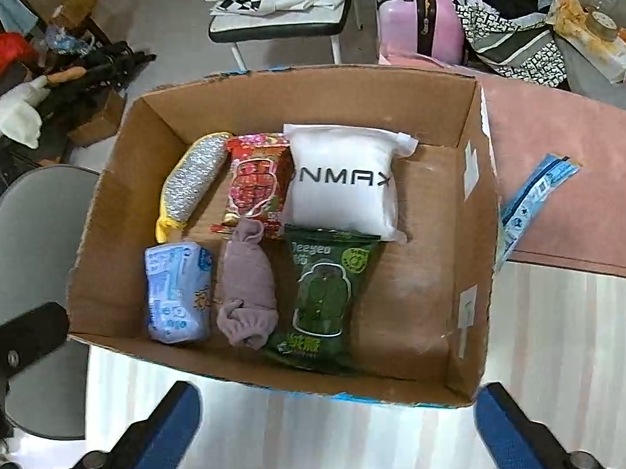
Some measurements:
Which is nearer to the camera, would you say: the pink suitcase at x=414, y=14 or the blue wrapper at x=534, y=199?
The blue wrapper is in front.
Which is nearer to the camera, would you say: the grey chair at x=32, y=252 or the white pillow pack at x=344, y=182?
The white pillow pack is in front.
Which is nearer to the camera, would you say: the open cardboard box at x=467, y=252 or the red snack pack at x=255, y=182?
The open cardboard box is in front.
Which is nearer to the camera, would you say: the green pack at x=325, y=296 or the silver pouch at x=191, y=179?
The green pack is in front.
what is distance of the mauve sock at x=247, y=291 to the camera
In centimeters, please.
30.3 cm from the camera.
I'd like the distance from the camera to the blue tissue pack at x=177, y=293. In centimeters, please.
Depth: 30.9 cm.
